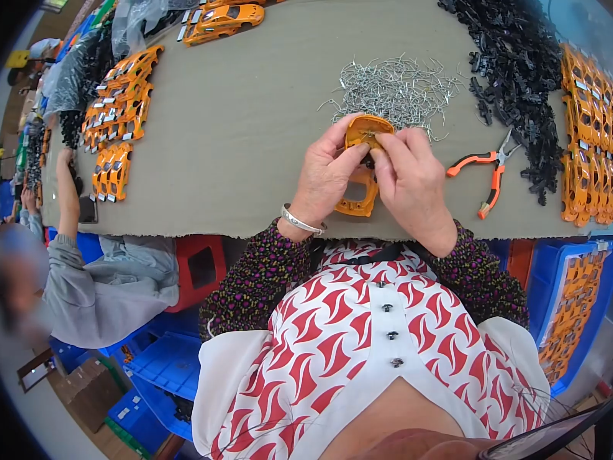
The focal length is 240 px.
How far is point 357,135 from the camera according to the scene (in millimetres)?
263

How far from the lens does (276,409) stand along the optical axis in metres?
0.153

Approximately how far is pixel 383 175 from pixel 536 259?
522 mm

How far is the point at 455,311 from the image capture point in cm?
22.1

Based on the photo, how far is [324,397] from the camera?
6.16 inches

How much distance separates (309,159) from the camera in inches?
9.87

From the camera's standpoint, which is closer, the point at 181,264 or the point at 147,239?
the point at 147,239

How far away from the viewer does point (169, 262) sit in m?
0.702

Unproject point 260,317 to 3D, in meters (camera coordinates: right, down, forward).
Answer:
(-0.065, 0.119, 0.308)

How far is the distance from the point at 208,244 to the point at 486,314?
38.01 inches

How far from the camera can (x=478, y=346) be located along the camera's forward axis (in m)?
0.172

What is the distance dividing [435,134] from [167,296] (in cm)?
72.1

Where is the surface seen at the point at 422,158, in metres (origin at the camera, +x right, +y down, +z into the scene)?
(0.114, -0.072, 0.209)

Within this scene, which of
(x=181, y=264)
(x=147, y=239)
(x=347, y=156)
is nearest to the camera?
(x=347, y=156)

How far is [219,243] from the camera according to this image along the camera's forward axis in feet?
3.208

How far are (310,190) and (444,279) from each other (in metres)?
0.205

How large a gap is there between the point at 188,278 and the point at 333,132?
0.784 metres

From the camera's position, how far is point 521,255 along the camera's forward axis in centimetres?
43.5

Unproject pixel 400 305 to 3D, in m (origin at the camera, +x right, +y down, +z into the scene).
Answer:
(0.101, 0.083, 0.234)

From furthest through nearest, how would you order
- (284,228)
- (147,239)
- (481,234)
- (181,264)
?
(181,264)
(147,239)
(481,234)
(284,228)

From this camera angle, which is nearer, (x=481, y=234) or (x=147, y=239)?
(x=481, y=234)

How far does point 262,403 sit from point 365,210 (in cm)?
25.7
